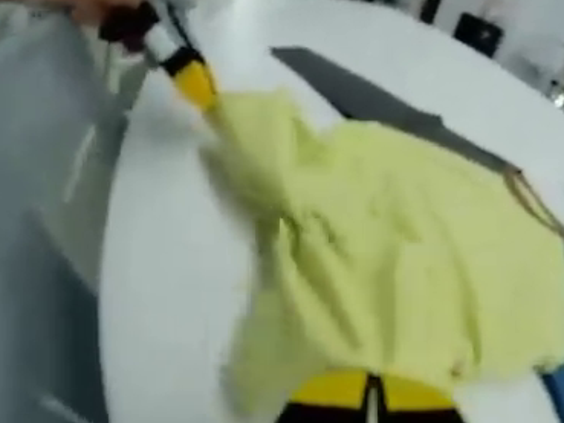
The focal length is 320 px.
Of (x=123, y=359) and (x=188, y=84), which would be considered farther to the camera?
(x=188, y=84)

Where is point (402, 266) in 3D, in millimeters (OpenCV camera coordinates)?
(78, 36, 196)

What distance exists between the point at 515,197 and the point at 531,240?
72 mm

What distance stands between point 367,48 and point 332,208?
23.29 inches

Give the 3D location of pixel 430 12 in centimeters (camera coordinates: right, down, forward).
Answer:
(148.0, -225.5, 278.1)

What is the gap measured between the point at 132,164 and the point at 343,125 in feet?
0.742

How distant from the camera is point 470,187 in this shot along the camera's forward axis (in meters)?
0.302

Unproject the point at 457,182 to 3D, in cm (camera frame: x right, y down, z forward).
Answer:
(18.6, -3.3, 30.5)

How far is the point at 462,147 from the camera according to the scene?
1.210 ft

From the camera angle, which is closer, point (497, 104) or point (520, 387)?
point (520, 387)

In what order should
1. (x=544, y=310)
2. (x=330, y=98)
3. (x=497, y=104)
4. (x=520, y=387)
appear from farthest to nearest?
1. (x=497, y=104)
2. (x=330, y=98)
3. (x=544, y=310)
4. (x=520, y=387)

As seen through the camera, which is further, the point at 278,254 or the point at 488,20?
the point at 488,20

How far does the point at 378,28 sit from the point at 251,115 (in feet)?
2.973

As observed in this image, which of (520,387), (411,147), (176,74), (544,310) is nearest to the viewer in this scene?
(520,387)

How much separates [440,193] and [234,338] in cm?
23.5

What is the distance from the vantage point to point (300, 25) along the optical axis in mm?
749

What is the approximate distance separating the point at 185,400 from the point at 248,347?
0.050m

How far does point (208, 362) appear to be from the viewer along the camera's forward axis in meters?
0.164

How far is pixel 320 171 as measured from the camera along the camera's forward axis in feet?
0.948

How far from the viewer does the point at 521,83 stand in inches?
34.11

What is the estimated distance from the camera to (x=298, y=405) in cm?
7.9

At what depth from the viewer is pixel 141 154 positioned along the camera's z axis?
0.954 ft

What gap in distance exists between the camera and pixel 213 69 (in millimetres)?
453
